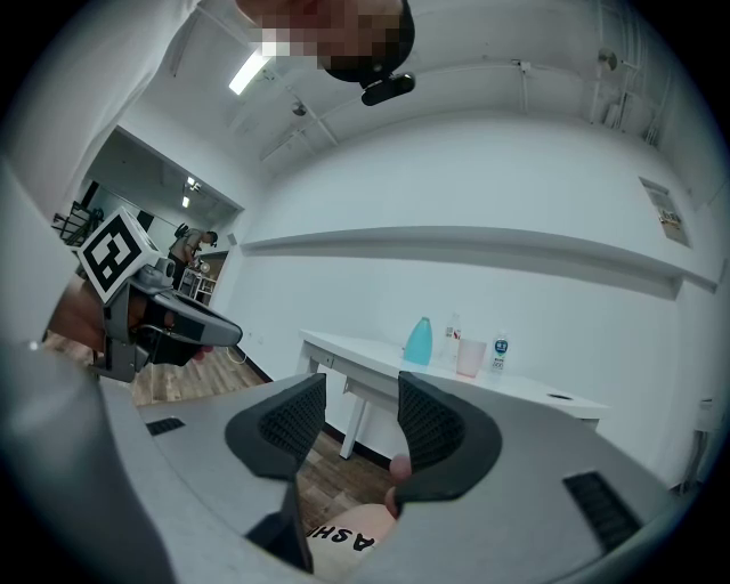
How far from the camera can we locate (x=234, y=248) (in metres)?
2.197

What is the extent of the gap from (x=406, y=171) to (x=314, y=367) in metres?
1.408

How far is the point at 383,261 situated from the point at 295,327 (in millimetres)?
903

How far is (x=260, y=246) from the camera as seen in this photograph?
6.603 feet

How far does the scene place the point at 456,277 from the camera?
3.040 ft

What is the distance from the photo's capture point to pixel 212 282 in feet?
7.453

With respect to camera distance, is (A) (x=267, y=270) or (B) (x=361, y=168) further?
(A) (x=267, y=270)

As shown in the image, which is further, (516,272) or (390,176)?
(390,176)

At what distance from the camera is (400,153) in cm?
124.8

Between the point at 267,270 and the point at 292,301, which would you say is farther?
the point at 267,270

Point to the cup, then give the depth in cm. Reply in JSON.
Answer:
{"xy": [471, 356], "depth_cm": 40.0}

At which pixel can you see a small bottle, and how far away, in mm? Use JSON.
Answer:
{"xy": [500, 354], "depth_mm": 543}

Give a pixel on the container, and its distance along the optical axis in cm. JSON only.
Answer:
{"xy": [419, 343], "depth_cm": 47.7}

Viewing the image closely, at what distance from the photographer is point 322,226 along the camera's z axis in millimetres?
1368

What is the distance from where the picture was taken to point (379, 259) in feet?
3.941

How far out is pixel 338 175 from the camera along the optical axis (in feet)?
5.041

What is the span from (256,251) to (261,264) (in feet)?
1.224

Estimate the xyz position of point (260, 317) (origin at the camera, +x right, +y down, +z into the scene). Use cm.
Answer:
(-111.7, 30.0, 164.1)

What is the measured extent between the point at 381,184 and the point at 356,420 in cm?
163.7

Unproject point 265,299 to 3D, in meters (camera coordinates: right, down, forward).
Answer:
(-1.084, 0.107, 1.690)
